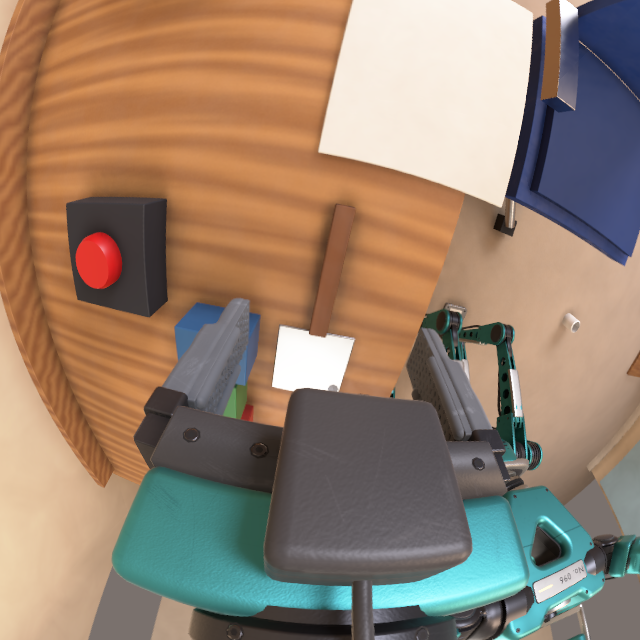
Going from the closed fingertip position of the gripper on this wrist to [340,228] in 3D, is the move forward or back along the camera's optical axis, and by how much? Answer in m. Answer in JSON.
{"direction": "forward", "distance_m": 0.127}

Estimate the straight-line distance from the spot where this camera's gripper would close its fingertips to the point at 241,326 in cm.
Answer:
5.1

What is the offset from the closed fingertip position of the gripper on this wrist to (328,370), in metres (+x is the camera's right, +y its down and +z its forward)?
(0.004, 0.062, 0.232)

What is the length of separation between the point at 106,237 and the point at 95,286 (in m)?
0.06

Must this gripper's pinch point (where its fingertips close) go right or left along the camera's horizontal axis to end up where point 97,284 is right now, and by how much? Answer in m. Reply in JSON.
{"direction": "left", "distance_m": 0.273}

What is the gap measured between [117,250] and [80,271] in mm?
63

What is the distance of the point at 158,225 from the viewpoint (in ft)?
0.93

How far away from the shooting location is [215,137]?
0.829 feet

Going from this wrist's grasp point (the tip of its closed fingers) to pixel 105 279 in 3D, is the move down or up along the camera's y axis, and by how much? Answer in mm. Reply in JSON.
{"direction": "up", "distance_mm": 55}

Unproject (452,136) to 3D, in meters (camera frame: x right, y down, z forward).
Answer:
(0.141, -0.196, 0.236)

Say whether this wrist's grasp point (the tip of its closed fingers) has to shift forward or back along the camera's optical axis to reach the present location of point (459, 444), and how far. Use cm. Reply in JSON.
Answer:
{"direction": "back", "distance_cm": 8.6}

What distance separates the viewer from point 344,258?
0.30 m

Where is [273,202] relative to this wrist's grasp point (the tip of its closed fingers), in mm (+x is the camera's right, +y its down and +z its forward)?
(-58, -136, 131)

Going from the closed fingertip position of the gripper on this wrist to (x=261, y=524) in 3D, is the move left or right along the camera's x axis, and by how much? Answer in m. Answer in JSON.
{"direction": "left", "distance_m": 0.019}

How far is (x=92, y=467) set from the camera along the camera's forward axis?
1.774ft

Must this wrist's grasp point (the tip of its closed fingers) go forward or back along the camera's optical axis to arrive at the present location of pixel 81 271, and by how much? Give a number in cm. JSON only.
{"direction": "forward", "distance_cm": 10.0}

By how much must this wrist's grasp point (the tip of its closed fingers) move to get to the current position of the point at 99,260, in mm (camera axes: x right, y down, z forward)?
(-258, -76, 93)

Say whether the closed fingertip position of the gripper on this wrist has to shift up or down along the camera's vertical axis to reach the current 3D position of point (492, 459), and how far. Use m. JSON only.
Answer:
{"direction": "down", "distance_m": 0.033}

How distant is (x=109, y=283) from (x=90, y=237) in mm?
60

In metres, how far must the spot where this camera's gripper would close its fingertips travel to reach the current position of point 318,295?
0.17
